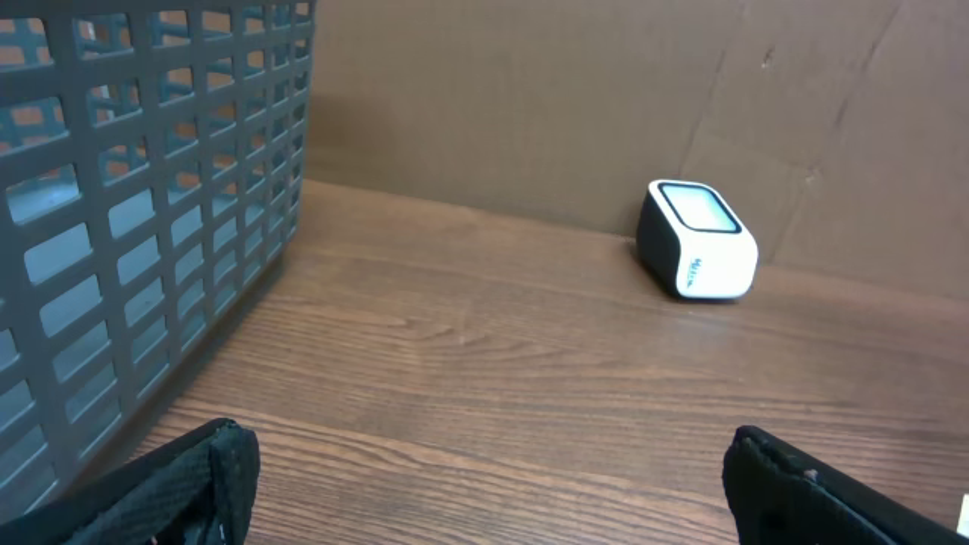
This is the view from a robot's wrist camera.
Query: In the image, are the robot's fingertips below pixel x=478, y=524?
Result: No.
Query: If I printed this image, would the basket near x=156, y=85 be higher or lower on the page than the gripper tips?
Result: Higher.
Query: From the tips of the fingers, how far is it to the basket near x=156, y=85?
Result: About 20.6 centimetres.
